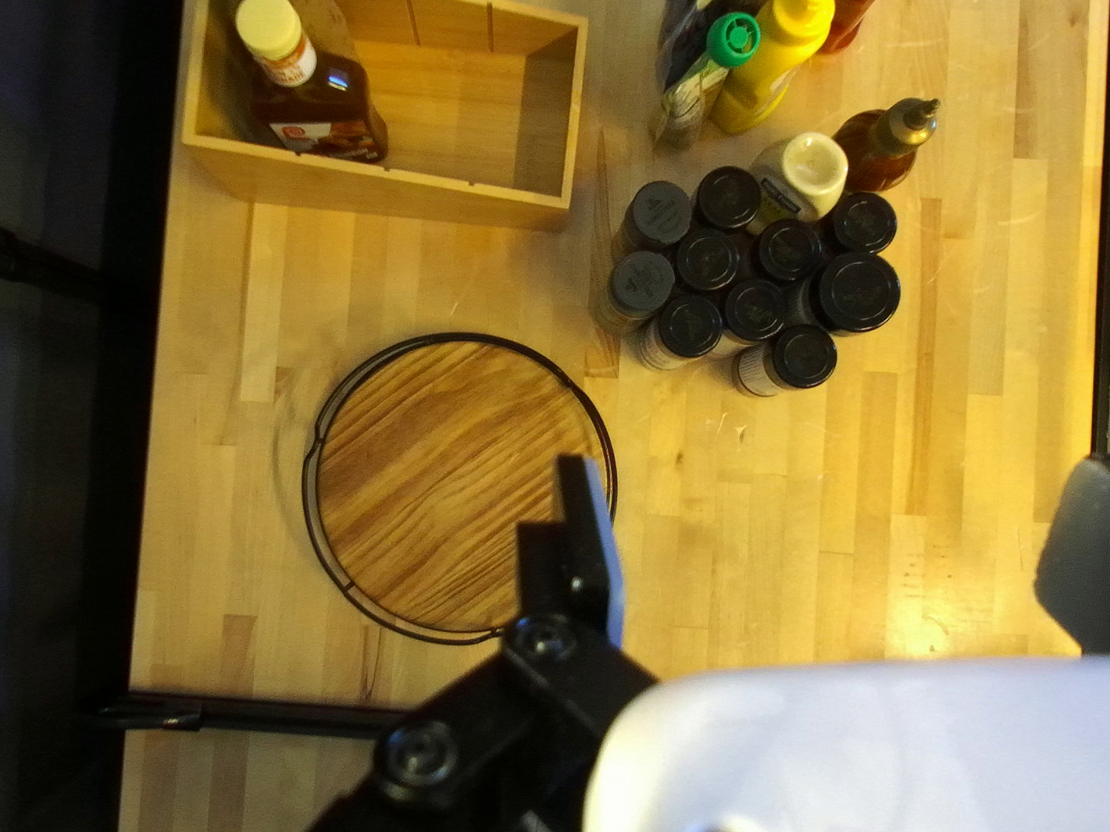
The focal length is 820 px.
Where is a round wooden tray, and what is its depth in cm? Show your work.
Position in the image: (453, 417)
Edge pixels: (345, 593), (549, 360)
Size in the image = √((549 - 345)² + (593 - 360)²) = 310 px
Physical size ≈ 24.5 cm
Distance from the camera = focal length · physical size / size in the image = 820 · 24.5 / 310 = 64.8 cm
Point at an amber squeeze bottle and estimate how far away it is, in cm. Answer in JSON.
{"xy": [879, 136], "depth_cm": 53.6}
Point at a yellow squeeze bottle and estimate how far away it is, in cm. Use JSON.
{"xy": [744, 107], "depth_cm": 62.9}
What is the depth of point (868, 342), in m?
0.668
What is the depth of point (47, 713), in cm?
80.2
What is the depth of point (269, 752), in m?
0.667
